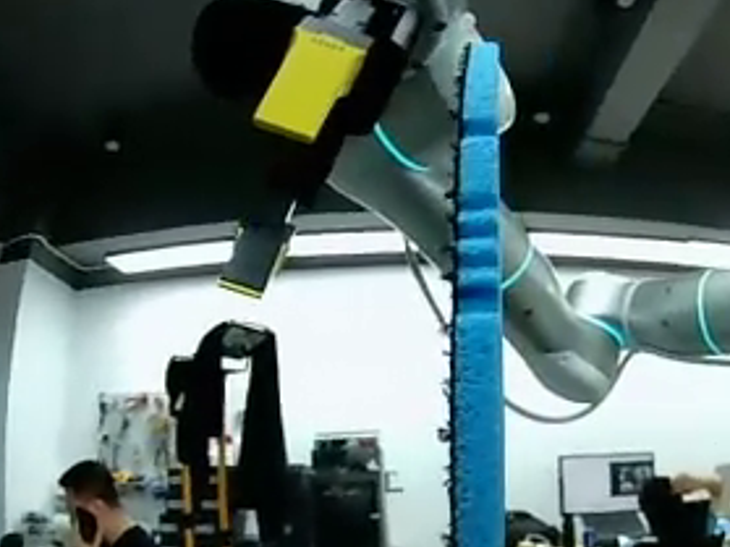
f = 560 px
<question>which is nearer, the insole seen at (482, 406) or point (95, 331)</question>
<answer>The insole seen at (482, 406)</answer>
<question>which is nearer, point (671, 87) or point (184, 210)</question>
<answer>Point (671, 87)</answer>
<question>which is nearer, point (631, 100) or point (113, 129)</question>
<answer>Point (631, 100)</answer>
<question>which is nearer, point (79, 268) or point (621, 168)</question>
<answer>Point (621, 168)</answer>
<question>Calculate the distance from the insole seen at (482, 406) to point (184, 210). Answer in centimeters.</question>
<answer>~365 cm</answer>
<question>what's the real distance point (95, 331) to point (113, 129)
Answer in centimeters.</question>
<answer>~140 cm</answer>
